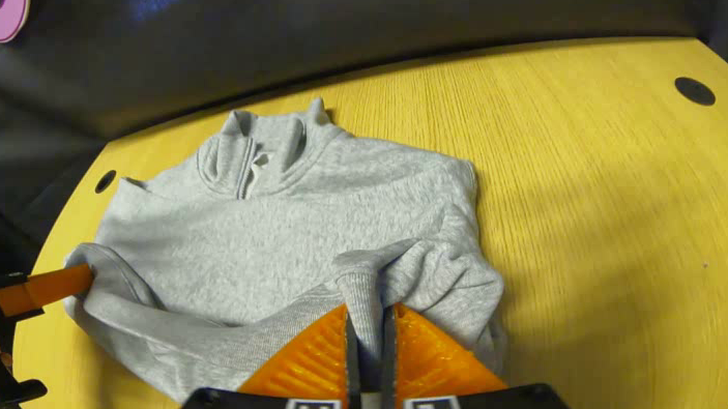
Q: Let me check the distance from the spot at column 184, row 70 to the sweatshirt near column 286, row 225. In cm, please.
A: 33.2 cm
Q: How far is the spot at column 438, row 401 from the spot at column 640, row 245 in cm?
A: 18.5 cm
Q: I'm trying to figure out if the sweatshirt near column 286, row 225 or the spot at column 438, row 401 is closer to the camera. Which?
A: the spot at column 438, row 401
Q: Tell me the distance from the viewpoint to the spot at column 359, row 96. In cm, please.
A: 35.0 cm
